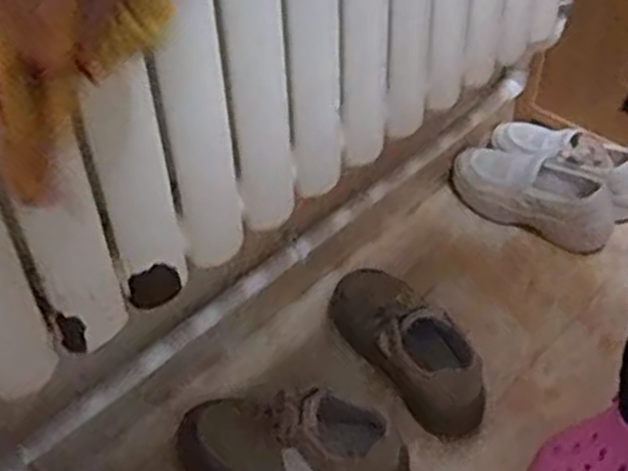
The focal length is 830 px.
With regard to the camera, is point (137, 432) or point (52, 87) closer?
point (52, 87)

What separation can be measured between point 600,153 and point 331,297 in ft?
1.468

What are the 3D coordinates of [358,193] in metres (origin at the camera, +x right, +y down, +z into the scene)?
(0.056, -0.053, 1.045)

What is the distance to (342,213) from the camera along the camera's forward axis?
3.384 ft

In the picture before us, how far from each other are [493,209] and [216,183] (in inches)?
22.93

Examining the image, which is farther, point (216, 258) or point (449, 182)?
point (449, 182)

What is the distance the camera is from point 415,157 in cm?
109.5

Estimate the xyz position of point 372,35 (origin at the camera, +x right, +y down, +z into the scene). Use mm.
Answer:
(58, -196, 810)

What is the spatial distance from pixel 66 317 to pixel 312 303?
45.3 cm

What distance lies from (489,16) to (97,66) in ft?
1.718

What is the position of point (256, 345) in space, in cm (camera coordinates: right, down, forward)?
(-7.2, 13.8, 104.2)

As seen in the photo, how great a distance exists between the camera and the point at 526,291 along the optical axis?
109.0cm

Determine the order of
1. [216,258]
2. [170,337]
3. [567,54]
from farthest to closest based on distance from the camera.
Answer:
[567,54] > [170,337] > [216,258]

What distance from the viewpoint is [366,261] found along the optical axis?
113.7 cm

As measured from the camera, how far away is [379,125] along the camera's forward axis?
866 mm

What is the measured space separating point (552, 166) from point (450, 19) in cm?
36.6

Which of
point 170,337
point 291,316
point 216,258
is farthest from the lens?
point 291,316

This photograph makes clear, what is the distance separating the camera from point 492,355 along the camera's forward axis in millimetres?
1030

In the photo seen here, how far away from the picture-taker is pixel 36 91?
0.528 metres

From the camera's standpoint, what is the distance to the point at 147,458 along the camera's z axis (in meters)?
0.939

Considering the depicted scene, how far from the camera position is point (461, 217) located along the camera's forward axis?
1201 mm

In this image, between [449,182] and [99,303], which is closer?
[99,303]

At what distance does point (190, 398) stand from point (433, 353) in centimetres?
29.8
